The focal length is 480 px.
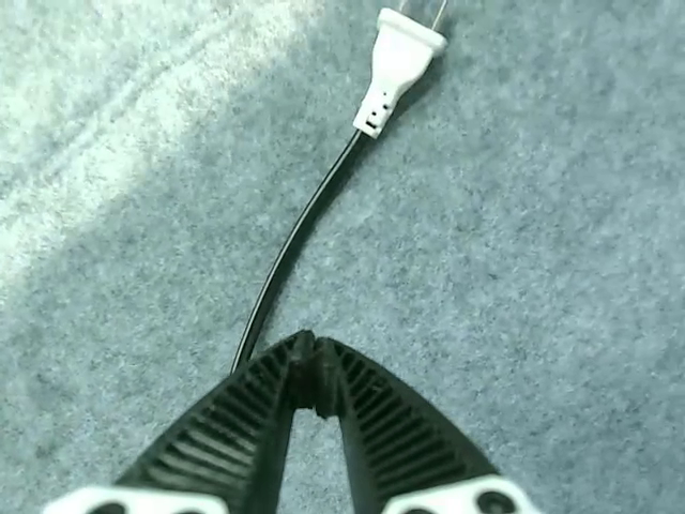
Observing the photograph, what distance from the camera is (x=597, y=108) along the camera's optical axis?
0.18 m

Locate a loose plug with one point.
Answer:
[399, 60]

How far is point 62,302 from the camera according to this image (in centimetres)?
17.5

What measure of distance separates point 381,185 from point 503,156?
0.05 m

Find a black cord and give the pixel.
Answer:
[299,226]

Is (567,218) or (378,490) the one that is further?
(567,218)

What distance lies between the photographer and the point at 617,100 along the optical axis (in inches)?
6.97

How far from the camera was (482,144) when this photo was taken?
6.96 inches

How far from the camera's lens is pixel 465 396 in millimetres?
185

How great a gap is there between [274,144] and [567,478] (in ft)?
0.56

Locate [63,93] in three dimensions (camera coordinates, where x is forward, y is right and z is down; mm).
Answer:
(169, -101, -57)

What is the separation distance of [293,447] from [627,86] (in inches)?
7.19

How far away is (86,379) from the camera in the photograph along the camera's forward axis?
178 mm

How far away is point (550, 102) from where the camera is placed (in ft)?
0.58

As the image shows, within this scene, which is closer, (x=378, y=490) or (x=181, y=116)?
(x=378, y=490)

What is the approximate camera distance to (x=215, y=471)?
3.28 inches

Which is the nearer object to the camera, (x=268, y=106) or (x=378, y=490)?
(x=378, y=490)

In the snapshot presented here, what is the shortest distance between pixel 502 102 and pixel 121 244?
147mm

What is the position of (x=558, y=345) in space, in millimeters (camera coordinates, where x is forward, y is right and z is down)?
(184, 78, 33)
